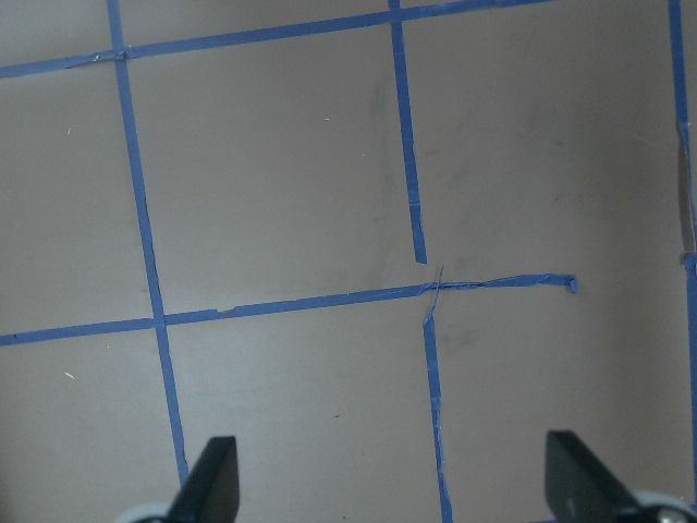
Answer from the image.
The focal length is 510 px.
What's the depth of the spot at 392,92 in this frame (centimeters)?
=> 43.7cm
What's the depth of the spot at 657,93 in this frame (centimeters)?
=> 43.2cm
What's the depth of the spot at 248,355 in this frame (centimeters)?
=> 46.6cm
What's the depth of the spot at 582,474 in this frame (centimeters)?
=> 12.2cm
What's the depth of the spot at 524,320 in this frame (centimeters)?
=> 45.7cm
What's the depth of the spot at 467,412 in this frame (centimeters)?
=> 46.8cm
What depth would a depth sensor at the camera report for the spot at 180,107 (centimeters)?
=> 44.2cm
